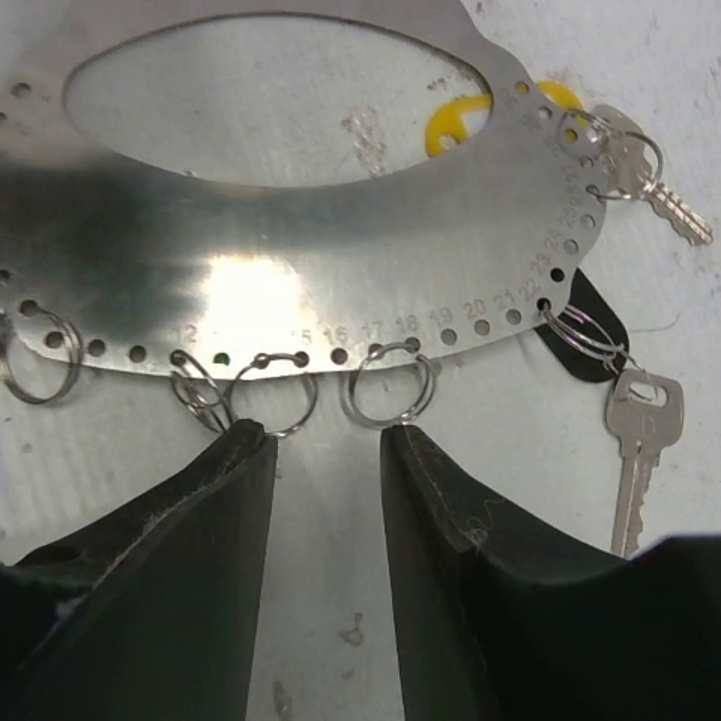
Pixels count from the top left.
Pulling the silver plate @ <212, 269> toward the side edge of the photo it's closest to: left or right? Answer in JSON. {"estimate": "left"}
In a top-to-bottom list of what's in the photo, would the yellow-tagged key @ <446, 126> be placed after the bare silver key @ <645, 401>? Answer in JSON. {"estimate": "no"}
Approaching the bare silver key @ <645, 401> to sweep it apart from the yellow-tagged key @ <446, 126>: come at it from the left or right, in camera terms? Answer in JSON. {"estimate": "left"}
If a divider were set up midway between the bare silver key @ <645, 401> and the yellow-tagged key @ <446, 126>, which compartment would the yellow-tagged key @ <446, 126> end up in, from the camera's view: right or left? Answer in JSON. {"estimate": "left"}
